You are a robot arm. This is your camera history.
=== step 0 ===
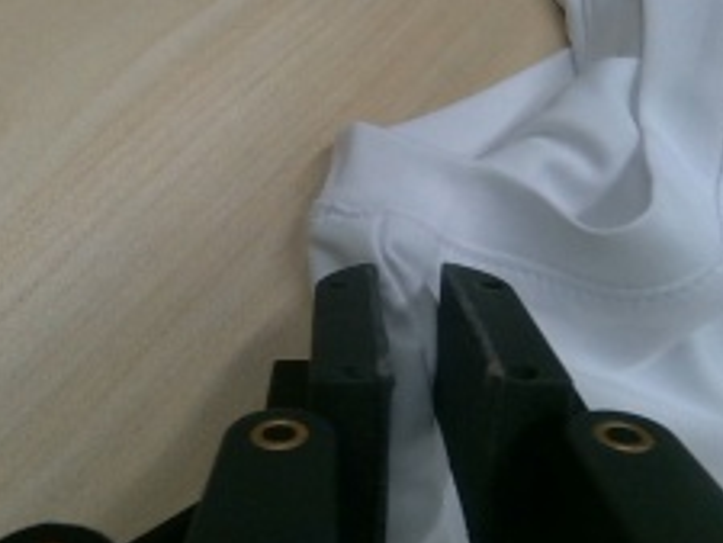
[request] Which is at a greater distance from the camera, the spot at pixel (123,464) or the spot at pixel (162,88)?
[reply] the spot at pixel (162,88)
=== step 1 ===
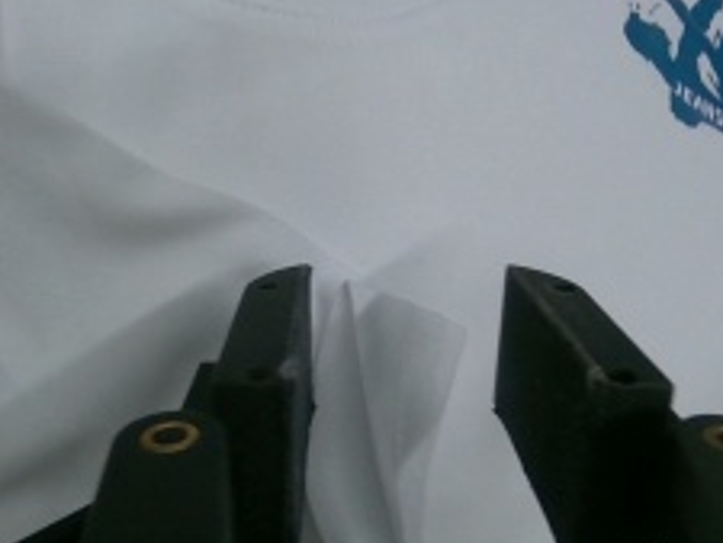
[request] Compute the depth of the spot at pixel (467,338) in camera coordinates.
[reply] 0.130m
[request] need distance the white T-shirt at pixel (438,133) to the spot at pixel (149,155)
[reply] 0.063m
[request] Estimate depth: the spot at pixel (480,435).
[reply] 0.118m
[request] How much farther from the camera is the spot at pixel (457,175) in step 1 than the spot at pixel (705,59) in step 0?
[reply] 0.028m
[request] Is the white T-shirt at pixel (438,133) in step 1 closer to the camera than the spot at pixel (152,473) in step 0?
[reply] nope
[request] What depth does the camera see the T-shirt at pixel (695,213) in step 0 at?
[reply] 0.099m
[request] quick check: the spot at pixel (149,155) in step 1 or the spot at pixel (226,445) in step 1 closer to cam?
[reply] the spot at pixel (226,445) in step 1
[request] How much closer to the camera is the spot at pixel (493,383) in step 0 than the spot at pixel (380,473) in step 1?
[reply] 0.028m
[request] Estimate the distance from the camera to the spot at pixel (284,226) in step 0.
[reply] 0.123m
